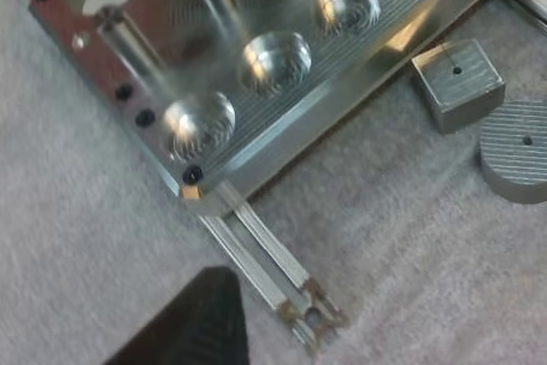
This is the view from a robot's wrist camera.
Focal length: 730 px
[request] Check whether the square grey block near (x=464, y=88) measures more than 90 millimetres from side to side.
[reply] No.
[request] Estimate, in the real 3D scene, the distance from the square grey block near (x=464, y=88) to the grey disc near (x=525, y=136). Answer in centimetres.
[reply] 4.3 centimetres.
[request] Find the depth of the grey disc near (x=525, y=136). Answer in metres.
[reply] 0.383 metres.
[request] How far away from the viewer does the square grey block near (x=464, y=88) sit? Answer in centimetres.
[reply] 40.0 centimetres.
